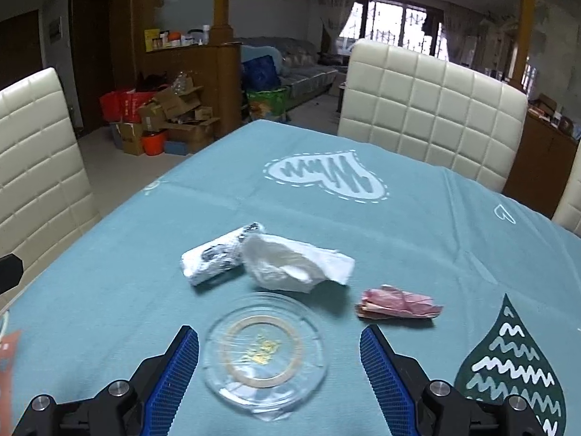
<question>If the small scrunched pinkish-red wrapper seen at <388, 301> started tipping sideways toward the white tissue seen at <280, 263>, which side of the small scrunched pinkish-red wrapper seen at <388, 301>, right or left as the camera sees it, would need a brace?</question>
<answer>left</answer>
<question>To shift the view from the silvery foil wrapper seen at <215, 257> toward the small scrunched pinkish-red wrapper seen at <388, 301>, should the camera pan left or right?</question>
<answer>right</answer>
